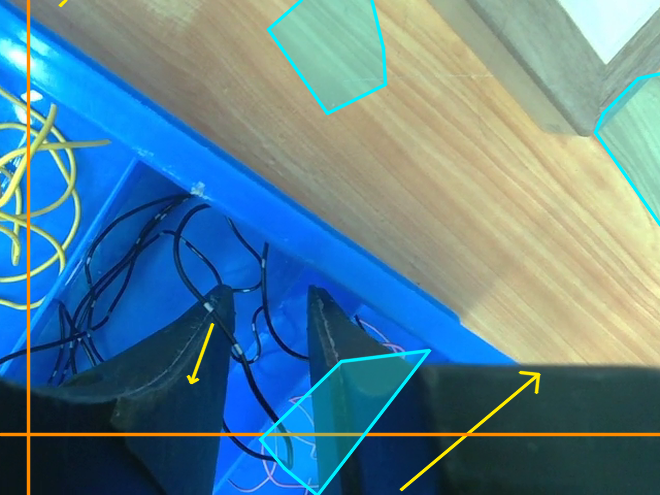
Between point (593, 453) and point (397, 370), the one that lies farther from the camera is point (397, 370).
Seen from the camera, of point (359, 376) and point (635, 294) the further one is point (635, 294).
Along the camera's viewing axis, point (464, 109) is 20.1 centimetres out.
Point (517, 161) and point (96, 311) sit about 20.2 centimetres from each other.
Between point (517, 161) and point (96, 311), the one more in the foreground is point (96, 311).
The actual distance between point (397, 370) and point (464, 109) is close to 15.4 centimetres.
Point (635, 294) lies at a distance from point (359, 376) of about 24.6 centimetres.
